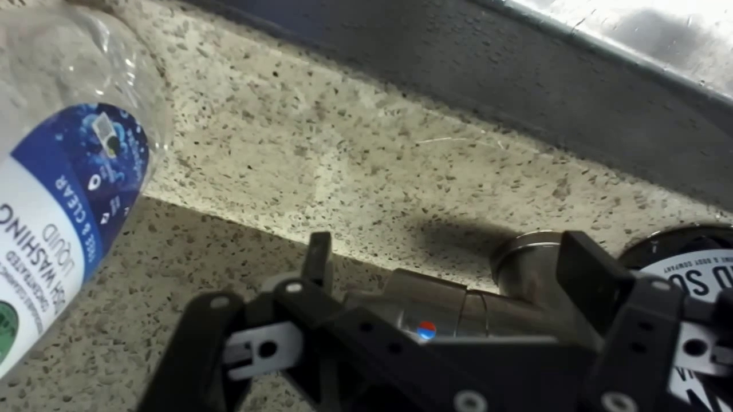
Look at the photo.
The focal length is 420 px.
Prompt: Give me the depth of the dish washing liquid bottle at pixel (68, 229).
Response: Roughly 5.6 in from the viewpoint.

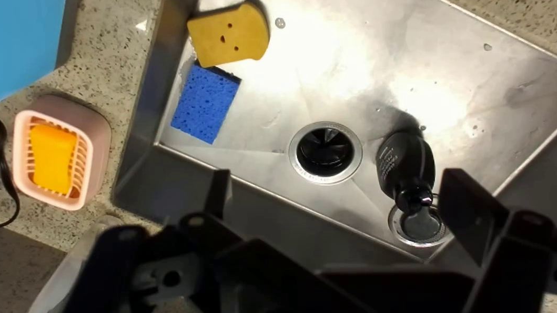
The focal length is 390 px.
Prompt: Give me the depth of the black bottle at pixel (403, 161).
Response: Roughly 20.2 in from the viewpoint.

